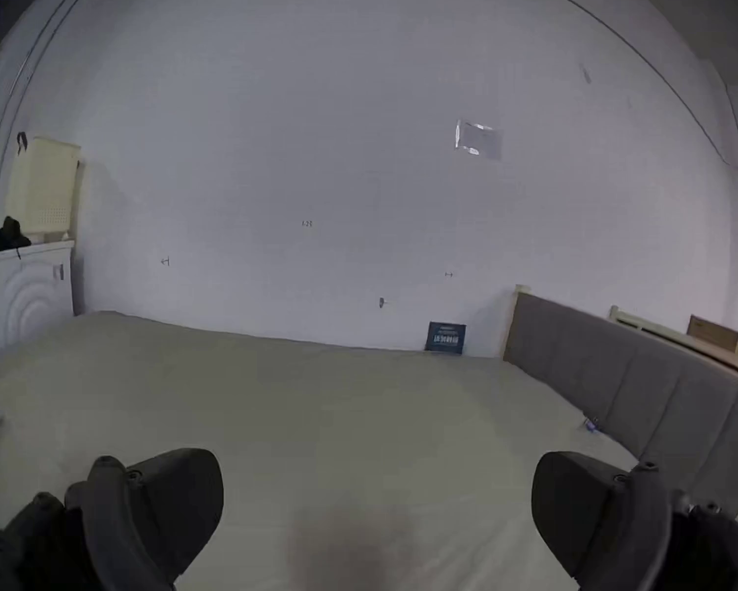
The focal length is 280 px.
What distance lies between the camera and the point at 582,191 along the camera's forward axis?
115.2 centimetres

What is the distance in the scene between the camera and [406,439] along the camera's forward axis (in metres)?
0.54

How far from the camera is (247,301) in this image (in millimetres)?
1097

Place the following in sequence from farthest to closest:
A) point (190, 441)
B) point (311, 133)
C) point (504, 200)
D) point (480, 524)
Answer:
point (504, 200) > point (311, 133) > point (190, 441) > point (480, 524)

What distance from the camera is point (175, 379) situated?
2.012 feet

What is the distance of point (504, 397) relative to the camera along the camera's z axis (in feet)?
2.40

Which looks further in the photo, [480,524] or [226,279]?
[226,279]

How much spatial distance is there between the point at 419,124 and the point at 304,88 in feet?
1.68

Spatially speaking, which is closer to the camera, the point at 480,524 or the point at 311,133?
the point at 480,524

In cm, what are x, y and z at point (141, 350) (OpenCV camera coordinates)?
(-76.7, 16.6, 72.7)

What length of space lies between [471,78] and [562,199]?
74.8cm

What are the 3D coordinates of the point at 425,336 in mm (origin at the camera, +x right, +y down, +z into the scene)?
(244, 179, 1193)

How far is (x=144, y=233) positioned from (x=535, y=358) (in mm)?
1737

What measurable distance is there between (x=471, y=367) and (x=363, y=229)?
0.68 metres

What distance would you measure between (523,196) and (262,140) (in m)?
1.17

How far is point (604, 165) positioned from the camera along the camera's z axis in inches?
44.55

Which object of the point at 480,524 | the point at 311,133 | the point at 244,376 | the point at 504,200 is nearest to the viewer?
the point at 480,524

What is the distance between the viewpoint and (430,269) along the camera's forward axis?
1151 millimetres

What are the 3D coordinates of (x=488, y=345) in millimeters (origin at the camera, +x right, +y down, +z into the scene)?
(565, 230, 1228)

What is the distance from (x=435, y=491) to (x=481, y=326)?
0.94m

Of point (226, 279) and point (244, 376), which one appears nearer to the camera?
point (244, 376)

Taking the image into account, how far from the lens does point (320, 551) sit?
26.1cm

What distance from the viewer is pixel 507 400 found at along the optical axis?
2.335ft
